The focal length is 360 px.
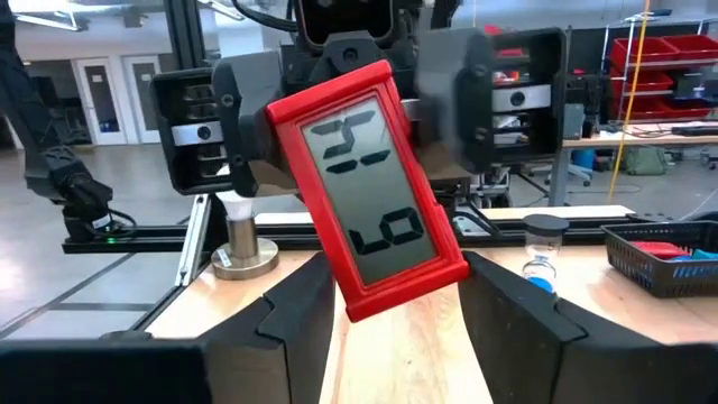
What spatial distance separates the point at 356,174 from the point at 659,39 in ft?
16.991

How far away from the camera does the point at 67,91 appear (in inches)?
170.53

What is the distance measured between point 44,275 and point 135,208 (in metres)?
0.978

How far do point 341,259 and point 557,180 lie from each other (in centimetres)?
261.0

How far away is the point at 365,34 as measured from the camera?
17.2 centimetres

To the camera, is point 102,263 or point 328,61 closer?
point 328,61

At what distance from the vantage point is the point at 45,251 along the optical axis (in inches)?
105.90

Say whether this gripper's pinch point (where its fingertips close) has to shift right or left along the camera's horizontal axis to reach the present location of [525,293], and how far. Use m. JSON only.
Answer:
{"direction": "right", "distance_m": 0.024}

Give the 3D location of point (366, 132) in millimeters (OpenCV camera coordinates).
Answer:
(2, -19, 97)

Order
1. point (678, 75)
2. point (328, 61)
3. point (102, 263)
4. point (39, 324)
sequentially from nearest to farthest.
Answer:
point (328, 61)
point (39, 324)
point (102, 263)
point (678, 75)

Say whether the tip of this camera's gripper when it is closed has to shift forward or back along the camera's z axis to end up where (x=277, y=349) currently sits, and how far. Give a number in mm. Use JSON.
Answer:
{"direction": "back", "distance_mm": 52}

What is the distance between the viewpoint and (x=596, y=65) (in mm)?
4158

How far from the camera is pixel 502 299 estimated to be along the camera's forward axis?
0.255ft

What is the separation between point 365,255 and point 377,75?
0.156 ft

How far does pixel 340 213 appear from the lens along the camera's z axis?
0.096 m

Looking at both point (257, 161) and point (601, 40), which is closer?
point (257, 161)

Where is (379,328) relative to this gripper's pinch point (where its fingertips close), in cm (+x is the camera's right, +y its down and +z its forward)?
(1.0, 11.5, 28.1)

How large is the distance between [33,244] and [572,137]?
12.672 feet

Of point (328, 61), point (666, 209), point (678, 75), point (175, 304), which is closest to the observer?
point (328, 61)

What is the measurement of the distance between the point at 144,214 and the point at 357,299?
3536mm

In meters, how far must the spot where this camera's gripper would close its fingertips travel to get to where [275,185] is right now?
0.053

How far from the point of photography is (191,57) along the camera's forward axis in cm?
50.9

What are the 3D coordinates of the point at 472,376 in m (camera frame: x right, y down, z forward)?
(0.099, 0.152, 0.318)

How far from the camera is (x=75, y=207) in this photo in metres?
0.580

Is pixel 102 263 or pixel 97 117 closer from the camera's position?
pixel 102 263

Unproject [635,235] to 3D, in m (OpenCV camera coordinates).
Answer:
(0.381, 0.043, 0.499)

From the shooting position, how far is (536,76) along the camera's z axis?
0.534 feet
